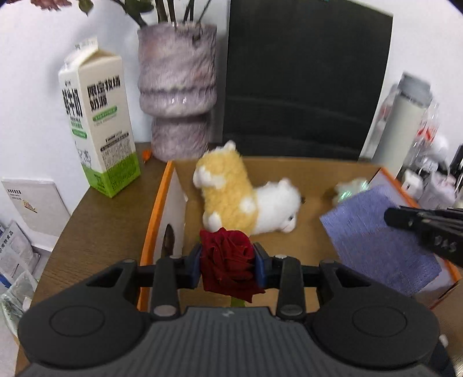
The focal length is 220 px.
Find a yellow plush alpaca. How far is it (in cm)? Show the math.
Pixel: (227, 191)
Edge pixels: (203, 196), (251, 185)
Size in the image = √((251 − 203)² + (196 − 185)²) = 49 px
True size ≈ 5.4 cm
Distance from the camera = focal length × true size / size in the image = 220 × 5.4 / 49 = 24.2 cm
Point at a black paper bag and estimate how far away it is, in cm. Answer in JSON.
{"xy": [304, 87], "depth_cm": 28.2}
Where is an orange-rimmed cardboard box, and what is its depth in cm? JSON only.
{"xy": [156, 209], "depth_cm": 19.2}
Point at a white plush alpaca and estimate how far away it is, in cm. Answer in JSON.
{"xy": [279, 209], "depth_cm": 24.1}
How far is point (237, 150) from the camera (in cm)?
35.1
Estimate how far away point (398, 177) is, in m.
0.398
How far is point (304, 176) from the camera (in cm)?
28.6
